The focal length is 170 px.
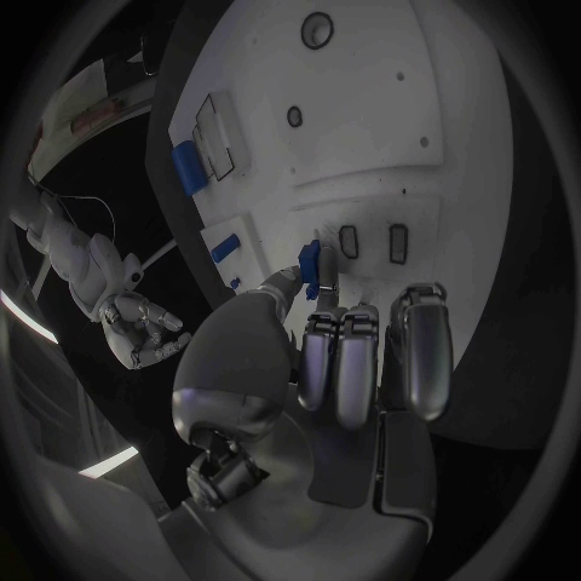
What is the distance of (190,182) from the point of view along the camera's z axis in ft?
0.565

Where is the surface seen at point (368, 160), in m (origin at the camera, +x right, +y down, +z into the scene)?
(0.045, -0.062, 0.080)

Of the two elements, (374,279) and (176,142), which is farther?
(176,142)

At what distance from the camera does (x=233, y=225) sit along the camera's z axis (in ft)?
0.630

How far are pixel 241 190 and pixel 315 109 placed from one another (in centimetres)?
11.5

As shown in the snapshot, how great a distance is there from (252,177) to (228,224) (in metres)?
0.068

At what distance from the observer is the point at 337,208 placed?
4.34 inches

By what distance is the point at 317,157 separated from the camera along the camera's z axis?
0.098m

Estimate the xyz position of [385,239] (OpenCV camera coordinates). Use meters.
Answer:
(0.063, -0.028, 0.100)

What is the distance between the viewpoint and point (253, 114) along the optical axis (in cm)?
10.9

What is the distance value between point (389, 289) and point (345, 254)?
0.046 metres

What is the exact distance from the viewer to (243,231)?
0.184 meters

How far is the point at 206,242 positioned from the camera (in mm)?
264

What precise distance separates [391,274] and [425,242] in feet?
0.107

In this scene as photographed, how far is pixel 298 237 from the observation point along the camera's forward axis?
5.79 inches

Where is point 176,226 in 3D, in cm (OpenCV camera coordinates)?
(-34.4, -15.1, 39.9)

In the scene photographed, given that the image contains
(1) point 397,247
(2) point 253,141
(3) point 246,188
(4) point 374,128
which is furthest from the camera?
(3) point 246,188

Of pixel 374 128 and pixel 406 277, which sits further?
pixel 406 277

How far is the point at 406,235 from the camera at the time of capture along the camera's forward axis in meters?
0.089

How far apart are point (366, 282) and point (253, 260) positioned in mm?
134

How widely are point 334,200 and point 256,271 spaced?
0.131 metres

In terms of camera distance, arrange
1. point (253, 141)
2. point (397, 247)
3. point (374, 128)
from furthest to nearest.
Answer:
point (253, 141) → point (397, 247) → point (374, 128)

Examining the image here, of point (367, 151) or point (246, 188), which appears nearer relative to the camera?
point (367, 151)
